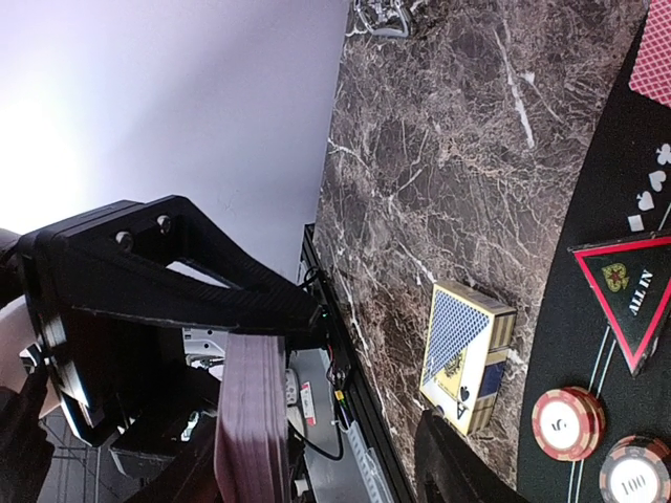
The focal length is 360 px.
State how much farther from the camera the blue-backed card box at pixel x=466, y=356 is than the red triangle marker at pixel x=629, y=298.
Answer:
10.0 cm
Distance of point x=550, y=335 from the lens?
Answer:
16.4 cm
Let me know the depth of point x=340, y=465.
Answer:
51.6 cm
Find the depth of point x=155, y=175.
Answer:
54.5 cm
